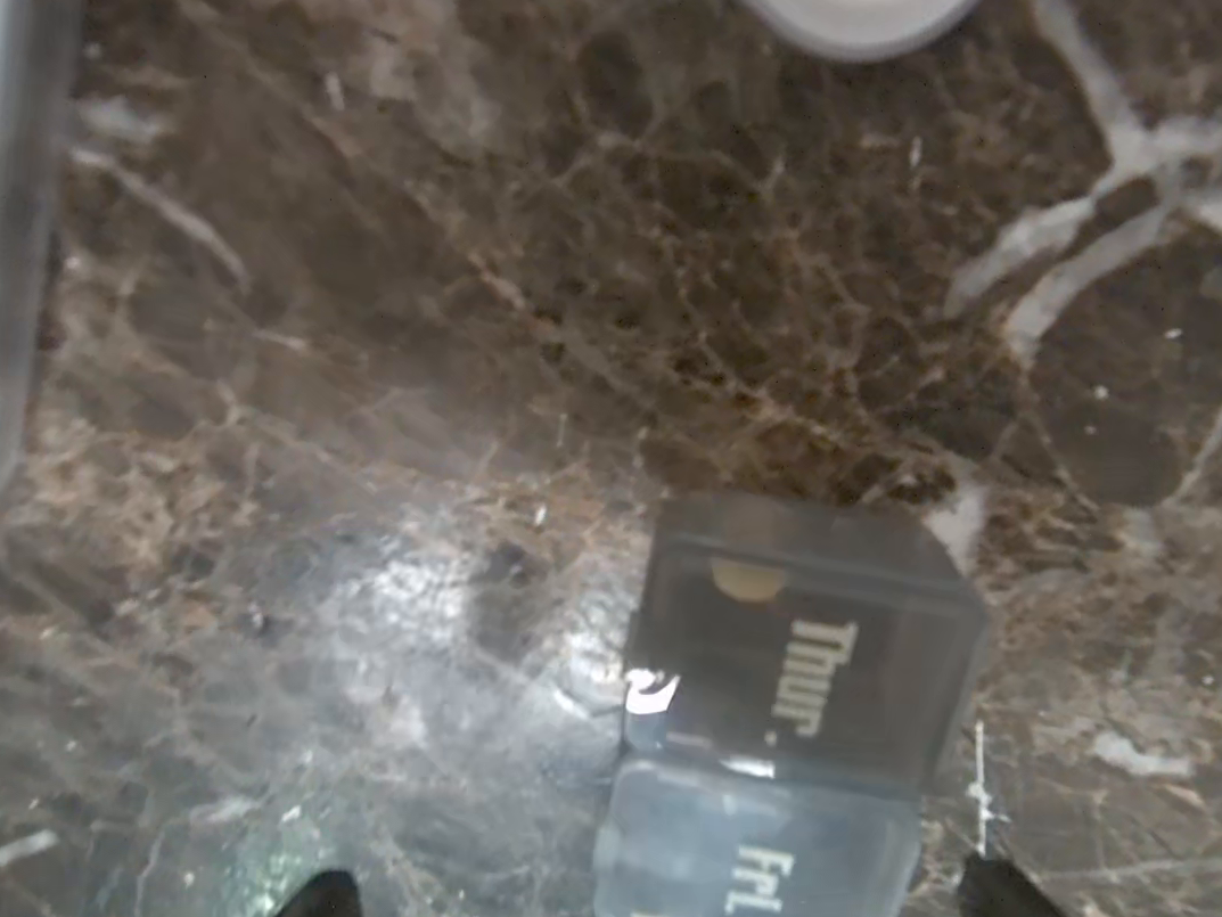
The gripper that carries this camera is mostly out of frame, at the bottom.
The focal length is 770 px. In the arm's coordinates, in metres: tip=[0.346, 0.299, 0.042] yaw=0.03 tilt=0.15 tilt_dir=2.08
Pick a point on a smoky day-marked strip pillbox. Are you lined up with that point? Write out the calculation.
Smoky day-marked strip pillbox: at (768, 800)
Spot straight below the gripper: (670, 872)
Error right in the image ≈ 0.012 m
Error up in the image ≈ 0.013 m
Image right, in the arm's axes = (cos(yaw), sin(yaw)) = (cos(0.03), sin(0.03)) = (1.000, 0.030)
Image up, in the arm's axes = (-sin(yaw), cos(yaw)) = (-0.030, 1.000)
Move = error right × image right + error up × image up = 0.012 × (1.000, 0.030) + 0.013 × (-0.030, 1.000) = (0.012, 0.013) m
Target = tip + move = (0.346, 0.299) + (0.012, 0.013) = (0.358, 0.312) m
Distance to move = √(0.012² + 0.013²) = 0.018 m
Lined up (within 0.02 m)? 0.018 < 0.02, so yes
